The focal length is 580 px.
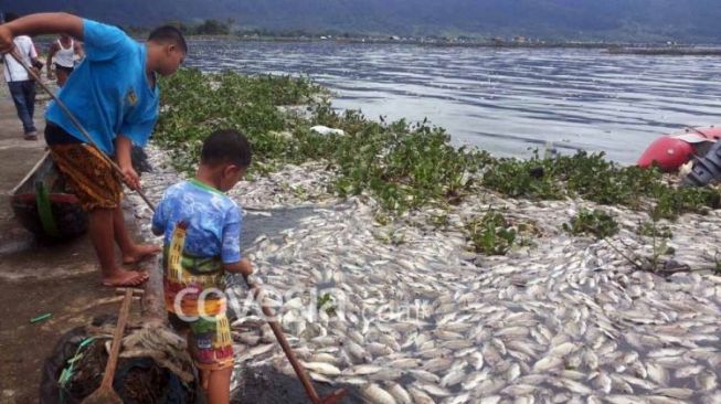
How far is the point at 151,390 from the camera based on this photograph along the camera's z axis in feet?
11.4

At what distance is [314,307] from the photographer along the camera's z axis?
564 centimetres

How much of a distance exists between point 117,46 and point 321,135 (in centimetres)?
875

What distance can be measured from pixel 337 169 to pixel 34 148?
6.05m

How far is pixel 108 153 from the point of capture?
5.38m

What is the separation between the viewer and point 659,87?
36406 millimetres

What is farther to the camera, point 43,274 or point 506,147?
point 506,147

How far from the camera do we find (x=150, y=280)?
19.6 feet

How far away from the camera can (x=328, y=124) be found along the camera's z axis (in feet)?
54.4

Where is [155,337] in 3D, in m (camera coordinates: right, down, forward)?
(-1.28, 0.84, 3.60)

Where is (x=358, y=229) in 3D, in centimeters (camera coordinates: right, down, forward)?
(-3, 37, 795)

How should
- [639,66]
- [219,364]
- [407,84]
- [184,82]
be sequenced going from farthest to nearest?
1. [639,66]
2. [407,84]
3. [184,82]
4. [219,364]

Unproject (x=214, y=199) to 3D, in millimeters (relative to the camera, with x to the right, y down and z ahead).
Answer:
(-888, -17, 3527)

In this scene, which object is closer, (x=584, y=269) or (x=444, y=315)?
(x=444, y=315)

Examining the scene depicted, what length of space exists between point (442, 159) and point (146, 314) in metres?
7.36

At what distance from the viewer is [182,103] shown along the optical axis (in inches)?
683

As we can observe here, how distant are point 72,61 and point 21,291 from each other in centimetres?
994

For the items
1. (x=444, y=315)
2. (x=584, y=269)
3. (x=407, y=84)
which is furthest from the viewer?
(x=407, y=84)

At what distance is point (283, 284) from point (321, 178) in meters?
4.61

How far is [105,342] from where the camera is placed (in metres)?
3.53

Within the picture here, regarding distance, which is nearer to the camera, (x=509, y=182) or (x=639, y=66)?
(x=509, y=182)

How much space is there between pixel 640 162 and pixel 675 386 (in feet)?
33.4

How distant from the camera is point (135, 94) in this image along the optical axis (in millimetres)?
5047
